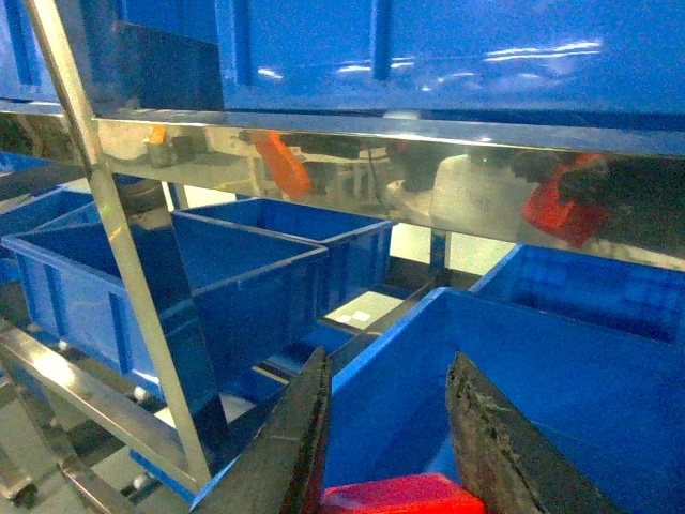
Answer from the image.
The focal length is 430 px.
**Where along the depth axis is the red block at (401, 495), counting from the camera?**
Maybe 7.4cm.

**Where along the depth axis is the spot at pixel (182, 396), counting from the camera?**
Maybe 41.6cm.

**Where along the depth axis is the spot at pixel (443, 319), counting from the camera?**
Maybe 60.0cm.

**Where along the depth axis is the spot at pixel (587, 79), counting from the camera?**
Maybe 17.9cm.

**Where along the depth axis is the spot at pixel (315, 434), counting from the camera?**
Maybe 8.1cm.

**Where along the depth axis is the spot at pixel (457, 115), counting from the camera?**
Maybe 21.5cm.

